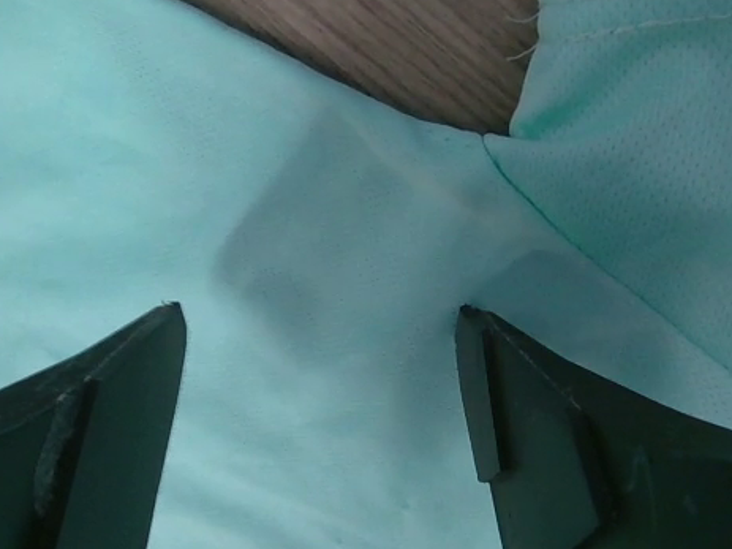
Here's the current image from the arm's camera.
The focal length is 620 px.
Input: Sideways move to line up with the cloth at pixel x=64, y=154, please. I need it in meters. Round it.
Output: Left by 0.07 m.
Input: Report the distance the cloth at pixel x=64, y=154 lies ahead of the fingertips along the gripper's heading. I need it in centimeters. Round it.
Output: 5 cm.
